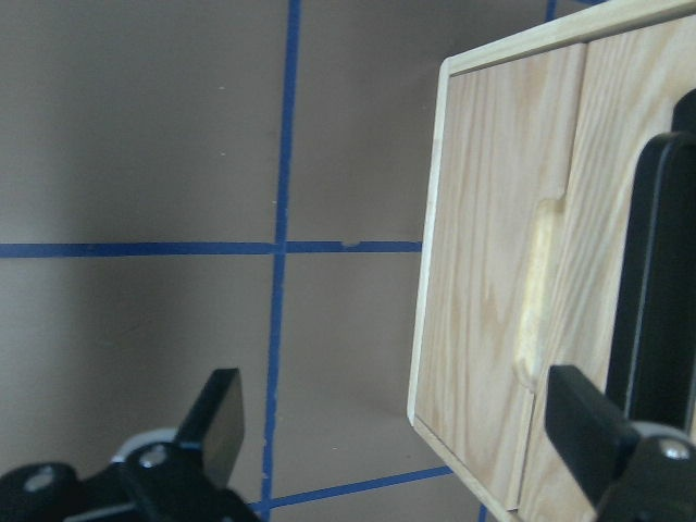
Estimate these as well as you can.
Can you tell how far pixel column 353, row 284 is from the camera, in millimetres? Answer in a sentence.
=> The camera's distance to pixel column 353, row 284 comes out to 462 millimeters.
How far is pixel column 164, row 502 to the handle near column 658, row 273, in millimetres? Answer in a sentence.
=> The actual distance between pixel column 164, row 502 and the handle near column 658, row 273 is close to 208 millimeters.
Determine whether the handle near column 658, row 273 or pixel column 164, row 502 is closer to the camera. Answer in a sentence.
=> In this photo, of the handle near column 658, row 273 and pixel column 164, row 502, the one closer to the camera is pixel column 164, row 502.
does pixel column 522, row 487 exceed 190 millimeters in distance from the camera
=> Yes
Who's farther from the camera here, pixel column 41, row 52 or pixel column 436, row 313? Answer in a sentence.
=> Of the pair pixel column 41, row 52 and pixel column 436, row 313, the one farther out is pixel column 436, row 313.
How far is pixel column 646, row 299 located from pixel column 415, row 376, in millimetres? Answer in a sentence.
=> distance from pixel column 646, row 299 to pixel column 415, row 376 is roughly 300 millimeters
